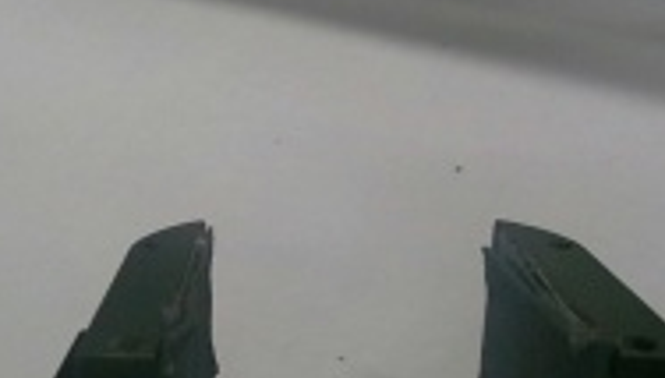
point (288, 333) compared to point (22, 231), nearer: point (288, 333)
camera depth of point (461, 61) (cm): 19
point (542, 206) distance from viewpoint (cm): 15
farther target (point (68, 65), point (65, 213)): point (68, 65)
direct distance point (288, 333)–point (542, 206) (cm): 6
